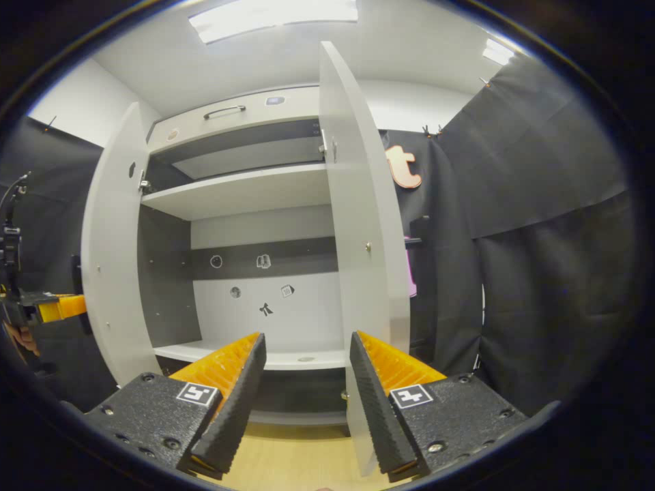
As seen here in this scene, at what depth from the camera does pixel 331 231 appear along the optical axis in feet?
2.25

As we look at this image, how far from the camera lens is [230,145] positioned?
1.601 ft

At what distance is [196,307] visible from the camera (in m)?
0.63

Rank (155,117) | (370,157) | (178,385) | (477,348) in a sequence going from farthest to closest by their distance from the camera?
(477,348), (155,117), (370,157), (178,385)

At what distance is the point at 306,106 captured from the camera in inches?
16.70

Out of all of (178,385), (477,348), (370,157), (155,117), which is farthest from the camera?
(477,348)

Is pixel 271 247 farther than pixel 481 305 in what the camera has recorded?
No

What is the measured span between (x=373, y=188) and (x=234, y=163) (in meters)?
0.61

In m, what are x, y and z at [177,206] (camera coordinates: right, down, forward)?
(-0.406, -0.126, 0.488)

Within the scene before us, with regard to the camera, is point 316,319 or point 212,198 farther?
point 316,319

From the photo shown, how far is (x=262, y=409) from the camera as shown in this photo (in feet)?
1.50

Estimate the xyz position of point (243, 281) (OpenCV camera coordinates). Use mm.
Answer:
(-270, 132, 663)

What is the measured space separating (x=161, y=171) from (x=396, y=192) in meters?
0.96

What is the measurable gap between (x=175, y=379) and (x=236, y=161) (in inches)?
26.59

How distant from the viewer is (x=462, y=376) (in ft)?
0.22

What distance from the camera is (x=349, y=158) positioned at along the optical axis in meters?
0.20

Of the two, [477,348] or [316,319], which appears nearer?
[316,319]

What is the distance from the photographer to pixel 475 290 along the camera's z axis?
0.90 meters

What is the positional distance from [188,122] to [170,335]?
0.69 m

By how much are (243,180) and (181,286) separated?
44.7 cm

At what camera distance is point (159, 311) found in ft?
1.44

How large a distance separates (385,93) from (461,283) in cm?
139.4

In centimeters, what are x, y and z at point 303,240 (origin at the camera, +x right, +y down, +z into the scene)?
(-7.6, -1.8, 68.4)
